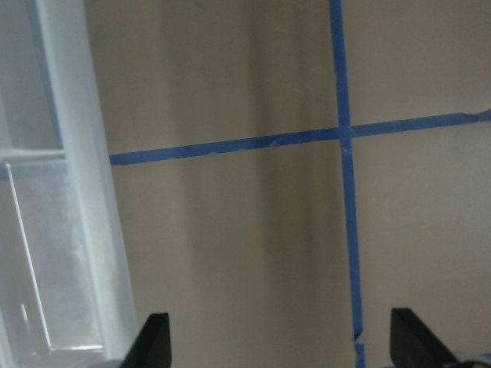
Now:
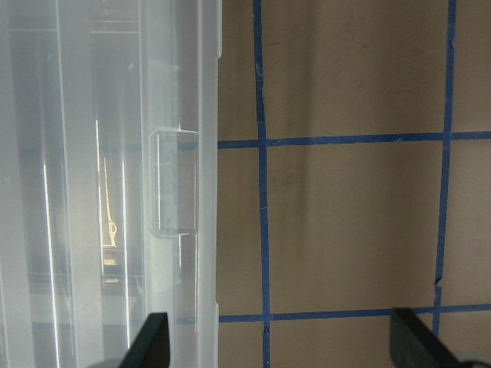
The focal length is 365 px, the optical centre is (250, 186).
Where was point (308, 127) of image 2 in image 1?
[135, 138]
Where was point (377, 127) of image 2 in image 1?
[238, 128]
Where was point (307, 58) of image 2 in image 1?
[115, 33]
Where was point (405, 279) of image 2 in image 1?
[310, 338]
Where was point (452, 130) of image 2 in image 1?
[352, 123]
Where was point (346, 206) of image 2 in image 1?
[210, 246]
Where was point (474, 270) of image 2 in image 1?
hidden
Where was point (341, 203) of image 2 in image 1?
[202, 242]
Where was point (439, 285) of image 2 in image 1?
[360, 341]
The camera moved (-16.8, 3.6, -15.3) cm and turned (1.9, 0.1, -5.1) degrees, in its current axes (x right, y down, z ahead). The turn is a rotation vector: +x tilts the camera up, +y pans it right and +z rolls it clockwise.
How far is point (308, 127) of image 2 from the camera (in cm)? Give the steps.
In image 1: (135, 138)
Lens distortion: small
With the camera's turn undone = (135, 138) rotated by (-1.9, -0.1, 5.1) degrees = (139, 140)
Parallax in x = 139 - 308 = -169 px
Pixels from centre = 139 - 250 = -111 px
Depth = (focal length * move right - pixels from centre * move ahead) / parallax = (365 * (-16.8) - (-111) * (-15.3)) / (-169) = (-6132 - 1698.3) / (-169) = -7830.3 / (-169) = 46.3 cm
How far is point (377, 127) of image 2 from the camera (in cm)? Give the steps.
In image 1: (238, 128)
Lens distortion: small
With the camera's turn undone = (238, 128) rotated by (-1.9, -0.1, 5.1) degrees = (242, 139)
Parallax in x = 242 - 377 = -135 px
Pixels from centre = 242 - 250 = -8 px
Depth = (focal length * move right - pixels from centre * move ahead) / parallax = (365 * (-16.8) - (-8) * (-15.3)) / (-135) = (-6132 - 122.4) / (-135) = -6254.4 / (-135) = 46.3 cm
